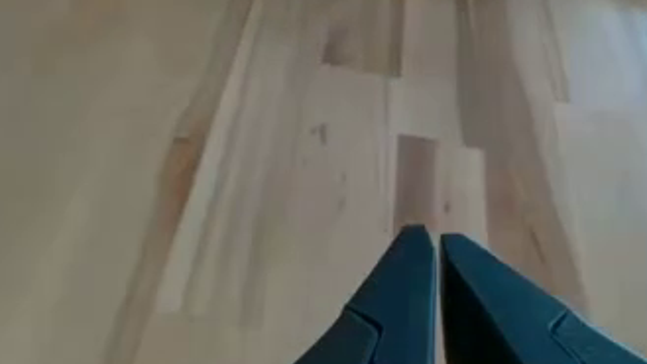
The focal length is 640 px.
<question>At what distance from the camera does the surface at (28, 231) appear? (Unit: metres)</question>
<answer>0.255 metres.</answer>
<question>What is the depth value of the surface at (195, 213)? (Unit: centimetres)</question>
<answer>Around 27.1 centimetres.</answer>
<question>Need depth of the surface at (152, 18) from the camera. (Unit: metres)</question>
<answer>It's 0.341 metres away.</answer>
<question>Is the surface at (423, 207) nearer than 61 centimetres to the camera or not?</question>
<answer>Yes</answer>
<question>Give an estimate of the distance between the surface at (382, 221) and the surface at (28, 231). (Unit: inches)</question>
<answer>It's about 5.5 inches.</answer>
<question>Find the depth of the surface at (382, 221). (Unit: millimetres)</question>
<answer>Roughly 281 millimetres.</answer>
